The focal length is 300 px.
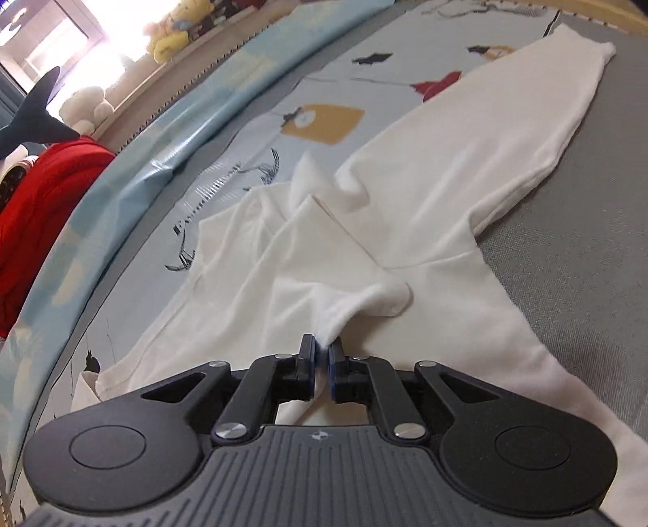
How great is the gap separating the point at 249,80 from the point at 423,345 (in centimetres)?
59.9

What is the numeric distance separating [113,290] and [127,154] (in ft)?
1.086

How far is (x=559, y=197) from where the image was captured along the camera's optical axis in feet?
0.517

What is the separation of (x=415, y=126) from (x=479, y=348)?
21.0 centimetres

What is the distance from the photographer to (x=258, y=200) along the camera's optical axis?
0.246 metres

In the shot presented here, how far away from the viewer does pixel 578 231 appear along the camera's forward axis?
0.141 meters

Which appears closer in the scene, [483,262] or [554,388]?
[554,388]

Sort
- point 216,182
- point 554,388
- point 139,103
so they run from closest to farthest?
point 554,388 < point 216,182 < point 139,103

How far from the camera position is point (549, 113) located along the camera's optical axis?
18.7cm

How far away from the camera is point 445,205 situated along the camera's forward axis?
0.188 metres

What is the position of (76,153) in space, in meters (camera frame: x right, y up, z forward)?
(-0.537, 0.260, 0.463)

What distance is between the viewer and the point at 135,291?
0.332 metres

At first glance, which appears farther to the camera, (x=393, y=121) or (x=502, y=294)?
(x=393, y=121)

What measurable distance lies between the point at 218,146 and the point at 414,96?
29.6 centimetres

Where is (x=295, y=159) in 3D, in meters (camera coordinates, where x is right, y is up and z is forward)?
(-0.028, 0.119, 0.305)

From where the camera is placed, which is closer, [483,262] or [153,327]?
[483,262]

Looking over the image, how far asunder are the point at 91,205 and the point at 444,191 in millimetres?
642

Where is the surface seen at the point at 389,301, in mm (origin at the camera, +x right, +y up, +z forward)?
(33, -14, 145)

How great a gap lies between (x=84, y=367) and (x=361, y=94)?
527 millimetres

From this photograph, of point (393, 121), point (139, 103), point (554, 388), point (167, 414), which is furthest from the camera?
point (139, 103)

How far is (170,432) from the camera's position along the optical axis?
0.052m

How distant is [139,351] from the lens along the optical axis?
26.4cm

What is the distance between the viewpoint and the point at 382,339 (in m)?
0.142
